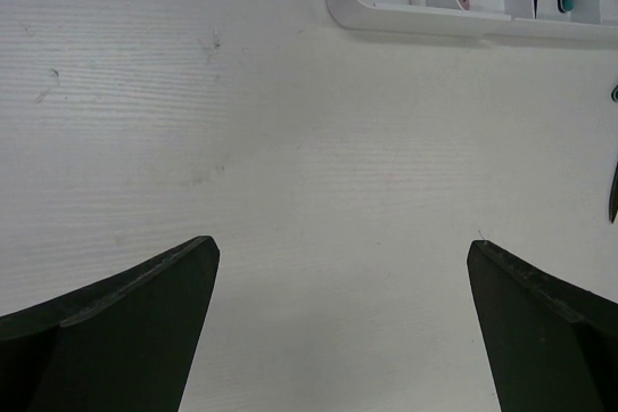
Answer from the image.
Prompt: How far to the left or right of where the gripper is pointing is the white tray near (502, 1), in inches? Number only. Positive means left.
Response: -5.0

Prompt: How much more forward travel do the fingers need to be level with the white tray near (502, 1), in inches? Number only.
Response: 11.5

